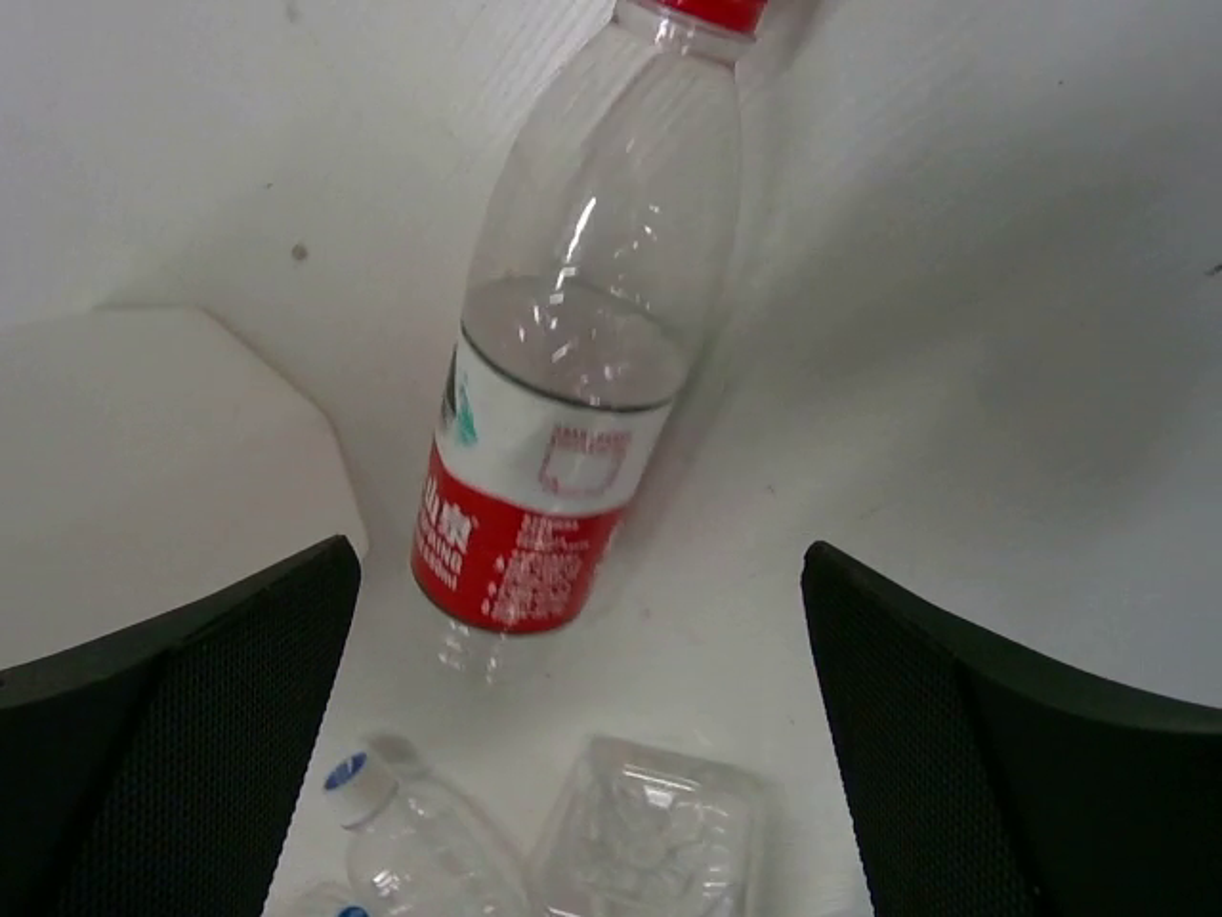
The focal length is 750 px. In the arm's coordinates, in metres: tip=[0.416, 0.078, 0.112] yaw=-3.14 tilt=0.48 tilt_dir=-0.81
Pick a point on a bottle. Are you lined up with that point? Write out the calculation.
Bottle: pixel (604, 247)
Going straight down, the gripper lands at: (681, 399)
Gap right in the picture ≈ -0.030 m
Gap up in the picture ≈ 0.035 m
Picture right, in the arm's axes = (cos(yaw), sin(yaw)) = (cos(-3.14), sin(-3.14)) = (-1.000, -0.002)
Picture up, in the arm's axes = (-sin(yaw), cos(yaw)) = (0.002, -1.000)
Move = gap right * picture right + gap up * picture up = -0.030 * (-1.000, -0.002) + 0.035 * (0.002, -1.000) = (0.030, -0.035) m
New position = tip + move = (0.416, 0.078) + (0.030, -0.035) = (0.446, 0.043) m
Distance to move = sqrt(0.030^2 + (-0.035)^2) = 0.046 m
Lined up (within 0.02 m)? 0.046 >= 0.02, so no
